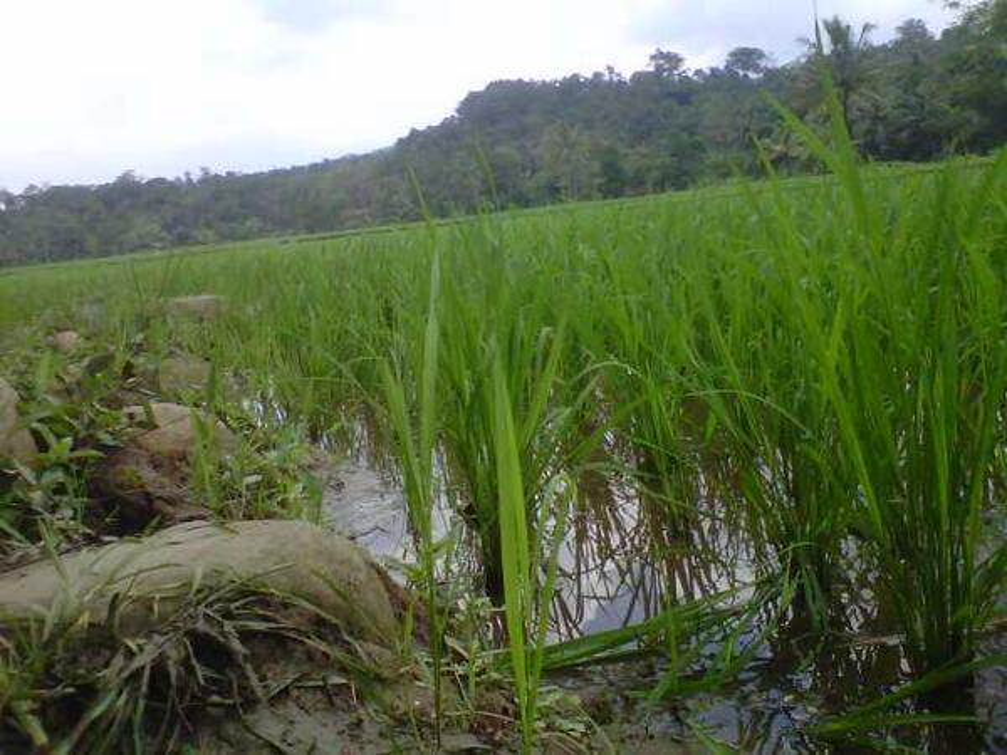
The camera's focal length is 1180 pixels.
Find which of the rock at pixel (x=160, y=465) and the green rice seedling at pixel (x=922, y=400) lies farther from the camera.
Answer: The rock
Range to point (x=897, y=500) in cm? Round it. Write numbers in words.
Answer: One hundred fourteen centimetres
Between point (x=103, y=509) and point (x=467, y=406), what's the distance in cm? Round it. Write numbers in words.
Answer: Fifty-four centimetres
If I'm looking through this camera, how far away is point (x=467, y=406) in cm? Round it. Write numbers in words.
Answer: One hundred forty-four centimetres
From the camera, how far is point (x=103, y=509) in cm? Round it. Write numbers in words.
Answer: One hundred fifty-nine centimetres
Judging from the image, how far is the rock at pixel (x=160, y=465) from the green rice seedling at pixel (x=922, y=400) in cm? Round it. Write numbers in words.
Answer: One hundred seven centimetres
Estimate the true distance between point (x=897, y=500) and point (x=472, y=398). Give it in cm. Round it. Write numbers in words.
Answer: Fifty-two centimetres
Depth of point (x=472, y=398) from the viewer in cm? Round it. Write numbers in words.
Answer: One hundred forty-four centimetres
